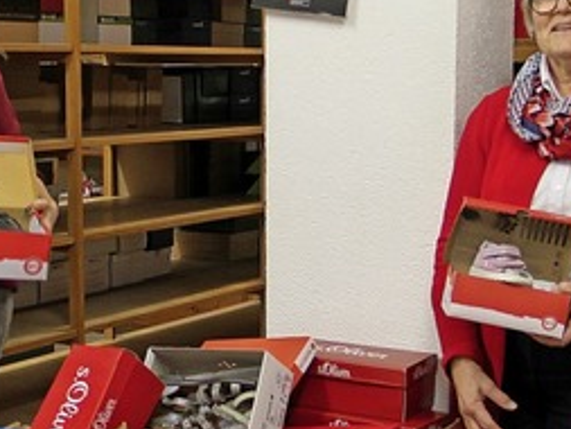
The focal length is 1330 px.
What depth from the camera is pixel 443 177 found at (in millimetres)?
2455

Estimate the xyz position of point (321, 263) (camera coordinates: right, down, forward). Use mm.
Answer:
(70, 94, 2578)

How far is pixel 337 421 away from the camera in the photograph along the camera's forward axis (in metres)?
2.27

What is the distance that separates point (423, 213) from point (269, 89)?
0.39m

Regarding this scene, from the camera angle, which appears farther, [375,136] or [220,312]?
[220,312]

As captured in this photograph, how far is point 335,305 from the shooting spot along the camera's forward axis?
2580 mm

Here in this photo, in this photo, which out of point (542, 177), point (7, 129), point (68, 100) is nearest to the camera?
point (542, 177)

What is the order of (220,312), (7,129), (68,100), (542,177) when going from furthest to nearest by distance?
(220,312), (68,100), (7,129), (542,177)

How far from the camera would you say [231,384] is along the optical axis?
2.21m

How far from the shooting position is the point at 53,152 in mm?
4052

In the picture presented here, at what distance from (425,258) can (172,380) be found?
54 centimetres

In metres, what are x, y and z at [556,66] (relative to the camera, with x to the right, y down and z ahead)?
(0.44, -0.24, 2.23)

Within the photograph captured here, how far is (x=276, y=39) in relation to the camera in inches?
101

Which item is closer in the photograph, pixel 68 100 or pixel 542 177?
pixel 542 177

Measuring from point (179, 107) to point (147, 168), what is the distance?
13.9 inches

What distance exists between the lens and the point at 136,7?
15.9 feet

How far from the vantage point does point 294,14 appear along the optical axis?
2.53 metres

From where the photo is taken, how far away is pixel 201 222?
5391mm

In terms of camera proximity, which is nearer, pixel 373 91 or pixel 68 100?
pixel 373 91

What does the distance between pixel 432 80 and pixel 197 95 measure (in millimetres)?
2781

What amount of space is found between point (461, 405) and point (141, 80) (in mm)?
2792

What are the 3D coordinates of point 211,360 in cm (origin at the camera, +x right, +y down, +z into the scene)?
(-13, 25, 229)

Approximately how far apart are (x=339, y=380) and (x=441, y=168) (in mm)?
443
